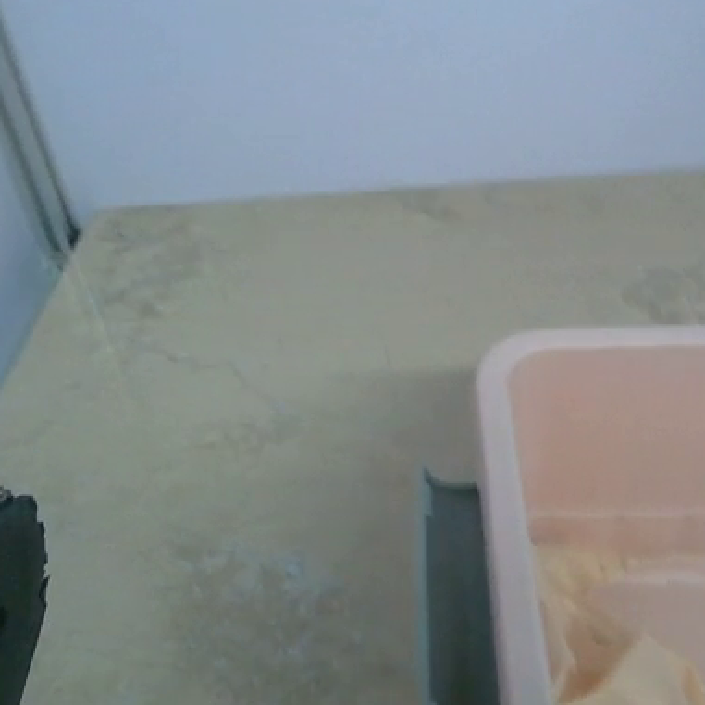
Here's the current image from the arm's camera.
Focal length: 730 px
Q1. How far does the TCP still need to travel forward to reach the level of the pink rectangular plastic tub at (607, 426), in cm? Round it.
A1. 18

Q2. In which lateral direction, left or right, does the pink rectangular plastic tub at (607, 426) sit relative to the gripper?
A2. right

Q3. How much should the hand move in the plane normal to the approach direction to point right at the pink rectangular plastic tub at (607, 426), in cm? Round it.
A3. 10 to the right; 12 down

